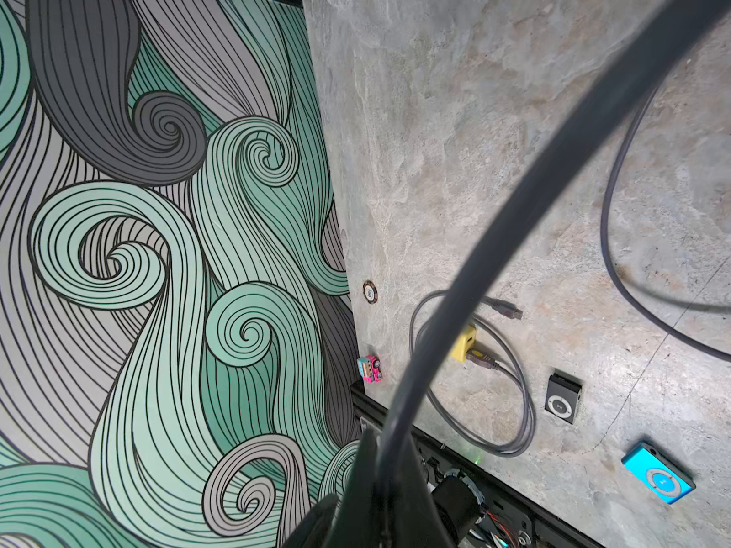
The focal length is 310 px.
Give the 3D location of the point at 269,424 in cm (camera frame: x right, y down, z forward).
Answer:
(-17.4, 25.9, 58.1)

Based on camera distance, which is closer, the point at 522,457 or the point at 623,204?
the point at 623,204

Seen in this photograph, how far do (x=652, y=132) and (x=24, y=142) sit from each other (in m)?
0.632

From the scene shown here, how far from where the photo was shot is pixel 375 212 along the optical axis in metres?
0.487

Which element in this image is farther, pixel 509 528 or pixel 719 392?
pixel 509 528

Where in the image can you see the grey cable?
(481, 246)

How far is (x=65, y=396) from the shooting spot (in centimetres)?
41.6

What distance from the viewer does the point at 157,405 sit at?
47.5 cm

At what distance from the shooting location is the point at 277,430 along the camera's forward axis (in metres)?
0.591

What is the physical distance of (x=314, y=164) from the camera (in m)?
0.599

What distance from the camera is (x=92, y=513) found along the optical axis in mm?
440

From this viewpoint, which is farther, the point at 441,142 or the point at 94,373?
the point at 94,373

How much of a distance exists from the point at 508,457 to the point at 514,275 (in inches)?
8.46

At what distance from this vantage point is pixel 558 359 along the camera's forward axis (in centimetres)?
30.5

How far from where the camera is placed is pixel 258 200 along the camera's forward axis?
543 millimetres

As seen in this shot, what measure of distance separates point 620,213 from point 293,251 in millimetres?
486

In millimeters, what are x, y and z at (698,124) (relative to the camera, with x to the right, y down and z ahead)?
(228, -95, 196)

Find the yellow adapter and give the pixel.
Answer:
(463, 342)

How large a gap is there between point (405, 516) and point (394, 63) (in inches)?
17.71
